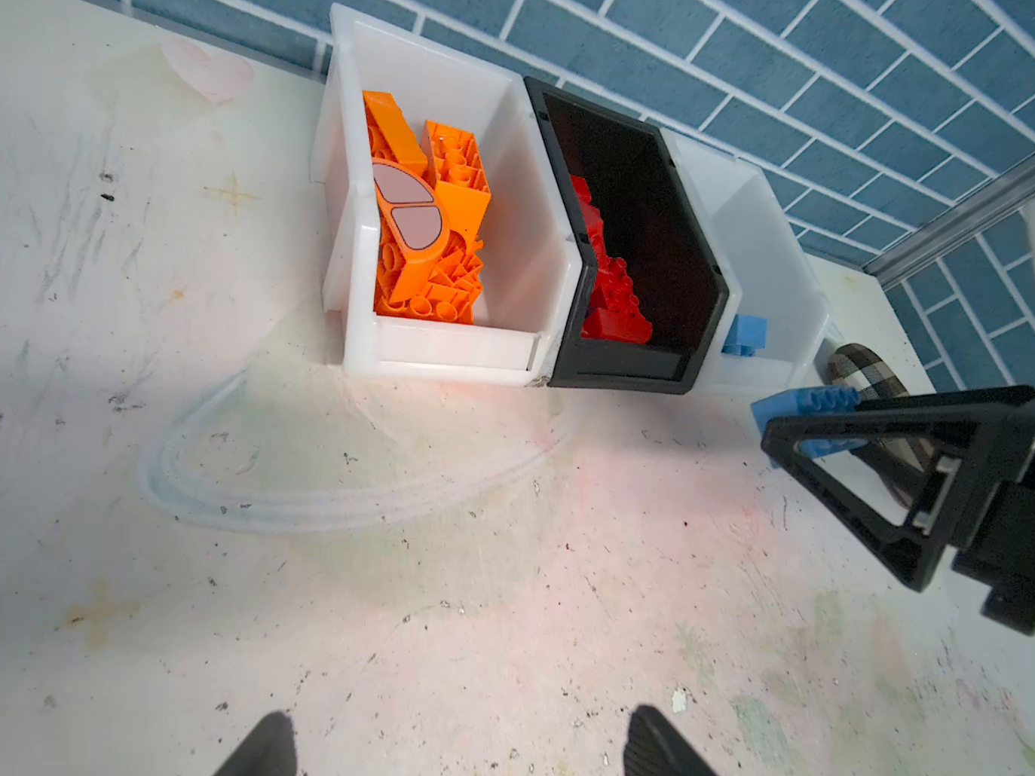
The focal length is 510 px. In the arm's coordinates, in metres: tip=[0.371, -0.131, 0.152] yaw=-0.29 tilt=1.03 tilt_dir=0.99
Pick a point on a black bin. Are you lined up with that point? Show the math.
Black bin: pixel (604, 147)
Going straight down, the gripper lands at: (312, 721)
Offset right in the picture ≈ 0.150 m
Offset up in the picture ≈ 0.345 m
Picture right, in the arm's axes = (cos(yaw), sin(yaw)) = (cos(-0.29), sin(-0.29)) = (0.958, -0.286)
Picture up, in the arm's axes = (-sin(yaw), cos(yaw)) = (0.286, 0.958)
Move = offset right * picture right + offset up * picture up = 0.150 * (0.958, -0.286) + 0.345 * (0.286, 0.958) = (0.242, 0.288) m
Target = tip + move = (0.371, -0.131) + (0.242, 0.288) = (0.613, 0.157) m
Distance to move = sqrt(0.242^2 + 0.288^2) = 0.376 m
Lined up (within 0.02 m)? 0.376 >= 0.02, so no
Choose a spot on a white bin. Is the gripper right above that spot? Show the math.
White bin: pixel (448, 87)
Going straight down, the gripper lands at: (312, 721)
Offset right in the picture ≈ 0.023 m
Offset up in the picture ≈ 0.317 m
Picture right, in the arm's axes = (cos(yaw), sin(yaw)) = (cos(-0.29), sin(-0.29)) = (0.958, -0.286)
Picture up, in the arm's axes = (-sin(yaw), cos(yaw)) = (0.286, 0.958)
Move = offset right * picture right + offset up * picture up = 0.023 * (0.958, -0.286) + 0.317 * (0.286, 0.958) = (0.113, 0.297) m
Target = tip + move = (0.371, -0.131) + (0.113, 0.297) = (0.484, 0.166) m
Distance to move = sqrt(0.113^2 + 0.297^2) = 0.318 m
Lined up (within 0.02 m)? 0.318 >= 0.02, so no
